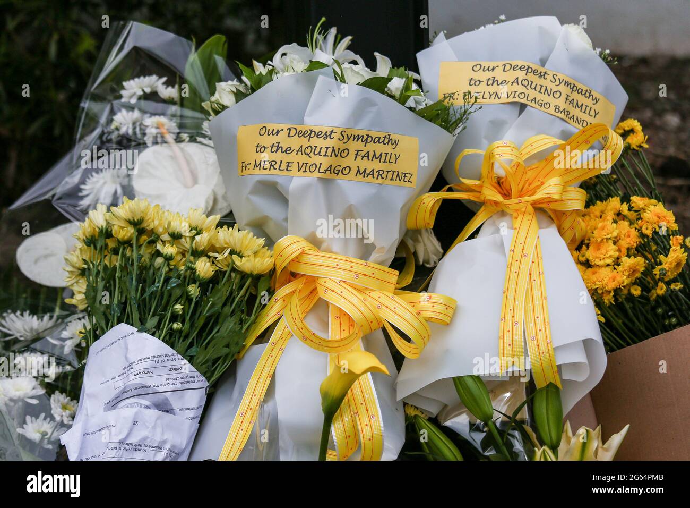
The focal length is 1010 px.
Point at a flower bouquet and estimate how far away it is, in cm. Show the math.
Pixel: (337, 217)
Endpoints: (305, 459), (333, 30)
Size in pixels = sqrt((333 - 305)^2 + (459 - 30)^2) = 430 px
Actual size ≈ 52.0 cm
Distance = focal length * actual size / size in pixels = 1010 * 52.0 / 430 = 122.1 cm
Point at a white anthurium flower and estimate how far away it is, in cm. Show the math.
Pixel: (174, 181)
Endpoints: (137, 165), (225, 191)
Size in pixels = sqrt((225 - 137)^2 + (191 - 165)^2) = 92 px
Actual size ≈ 12.6 cm
Distance = focal length * actual size / size in pixels = 1010 * 12.6 / 92 = 138.3 cm
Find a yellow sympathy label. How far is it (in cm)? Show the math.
Pixel: (327, 153)
Endpoints: (237, 146), (416, 160)
Size in pixels = sqrt((416 - 237)^2 + (160 - 146)^2) = 180 px
Actual size ≈ 21.8 cm
Distance = focal length * actual size / size in pixels = 1010 * 21.8 / 180 = 122.3 cm
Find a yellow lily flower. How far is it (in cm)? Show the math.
Pixel: (342, 387)
Endpoints: (319, 459), (364, 351)
Size in pixels = sqrt((364 - 319)^2 + (459 - 351)^2) = 117 px
Actual size ≈ 12.9 cm
Distance = focal length * actual size / size in pixels = 1010 * 12.9 / 117 = 111.4 cm
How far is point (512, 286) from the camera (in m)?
1.232
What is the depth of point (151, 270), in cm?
120.4
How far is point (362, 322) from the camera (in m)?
1.192
